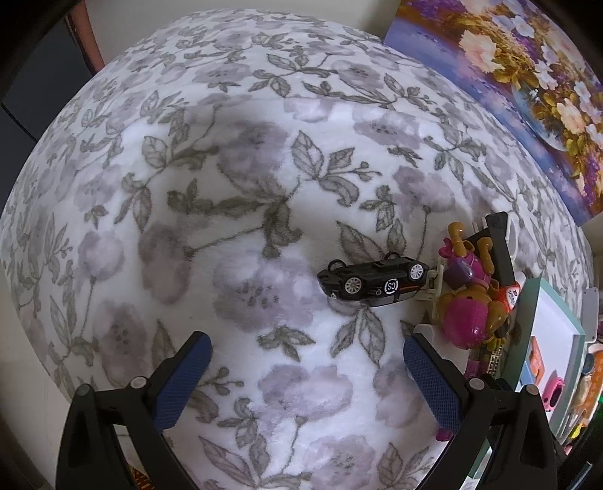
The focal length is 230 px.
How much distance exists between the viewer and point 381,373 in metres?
0.151

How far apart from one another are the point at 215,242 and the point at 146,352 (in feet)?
0.329

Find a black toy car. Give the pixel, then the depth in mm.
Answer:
(372,283), 131 mm

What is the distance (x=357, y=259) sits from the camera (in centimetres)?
16.5

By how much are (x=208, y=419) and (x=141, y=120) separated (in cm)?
29.5

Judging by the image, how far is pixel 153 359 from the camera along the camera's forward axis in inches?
5.30

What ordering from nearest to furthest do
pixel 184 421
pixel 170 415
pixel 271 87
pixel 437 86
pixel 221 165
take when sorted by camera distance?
pixel 170 415 < pixel 184 421 < pixel 221 165 < pixel 271 87 < pixel 437 86

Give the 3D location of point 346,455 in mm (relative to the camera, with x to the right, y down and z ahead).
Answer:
(33, 150, 135)

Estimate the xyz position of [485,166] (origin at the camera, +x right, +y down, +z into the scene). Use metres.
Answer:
(0.226, -0.123, 0.205)

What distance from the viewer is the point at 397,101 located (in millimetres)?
207

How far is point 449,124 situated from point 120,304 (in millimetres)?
395

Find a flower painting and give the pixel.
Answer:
(528,94)

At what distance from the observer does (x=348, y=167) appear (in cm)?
17.9

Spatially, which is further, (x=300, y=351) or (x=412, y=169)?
(x=412, y=169)

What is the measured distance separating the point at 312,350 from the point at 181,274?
10.7 cm

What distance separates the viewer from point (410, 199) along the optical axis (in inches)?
7.10

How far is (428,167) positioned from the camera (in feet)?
0.624

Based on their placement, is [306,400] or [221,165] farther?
[221,165]

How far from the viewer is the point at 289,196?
16.8cm
